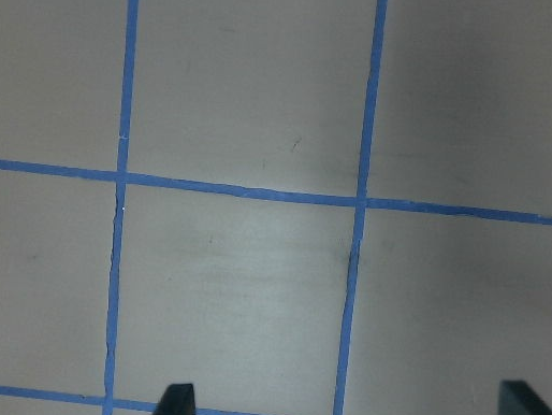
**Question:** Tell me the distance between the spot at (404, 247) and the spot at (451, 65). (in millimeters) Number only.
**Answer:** 184

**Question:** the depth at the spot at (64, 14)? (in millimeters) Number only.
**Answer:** 498

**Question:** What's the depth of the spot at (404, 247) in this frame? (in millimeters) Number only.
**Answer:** 492

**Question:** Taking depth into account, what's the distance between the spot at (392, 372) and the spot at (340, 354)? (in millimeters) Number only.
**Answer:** 57

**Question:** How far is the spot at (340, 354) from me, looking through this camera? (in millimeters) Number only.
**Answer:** 508

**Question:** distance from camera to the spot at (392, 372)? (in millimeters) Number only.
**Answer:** 505

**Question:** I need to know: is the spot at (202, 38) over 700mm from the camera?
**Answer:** nope

